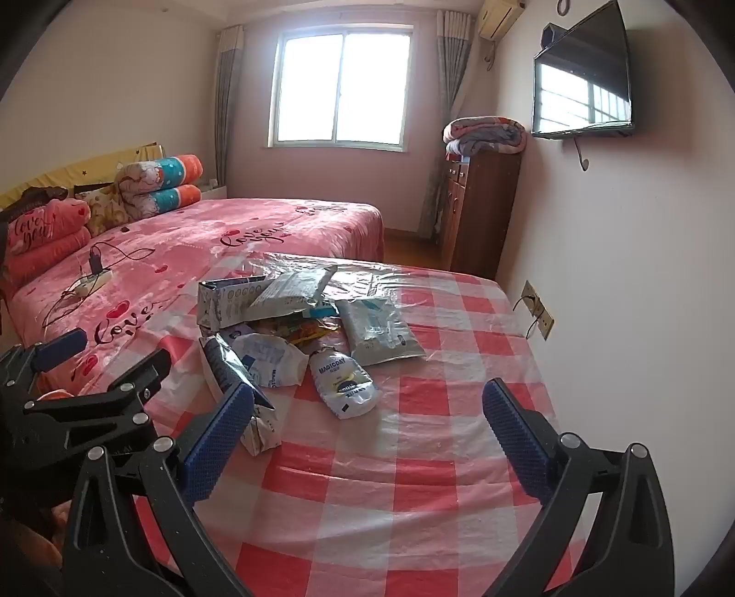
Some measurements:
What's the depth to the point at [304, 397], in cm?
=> Around 28.4 centimeters.
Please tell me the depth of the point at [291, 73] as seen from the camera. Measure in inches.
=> It's about 83.5 inches away.
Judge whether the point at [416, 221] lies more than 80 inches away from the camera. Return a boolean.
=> true
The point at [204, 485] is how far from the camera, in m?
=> It's 0.062 meters away.
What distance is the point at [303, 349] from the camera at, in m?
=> Estimated at 0.350 meters.
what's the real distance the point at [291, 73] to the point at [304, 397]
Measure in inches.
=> It comes to 125.2 inches.
